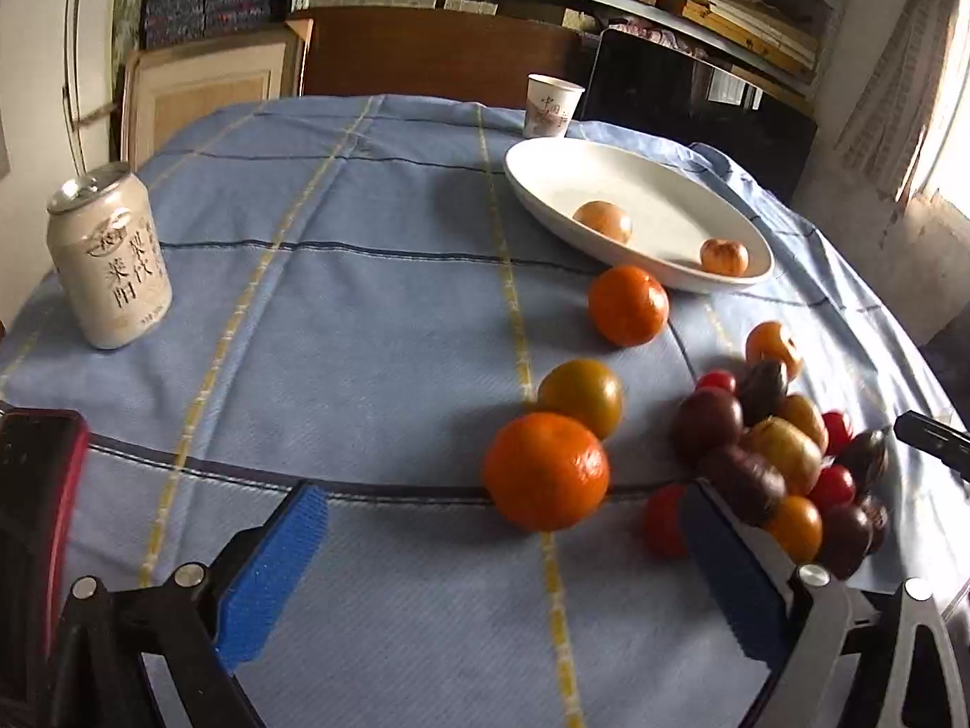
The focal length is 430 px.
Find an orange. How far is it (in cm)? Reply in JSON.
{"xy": [544, 465], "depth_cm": 14.4}
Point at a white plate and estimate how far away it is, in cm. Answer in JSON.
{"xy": [552, 173], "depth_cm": 38.9}
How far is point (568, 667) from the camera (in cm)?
12.5
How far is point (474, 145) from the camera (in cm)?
44.9
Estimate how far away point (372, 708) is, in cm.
10.3
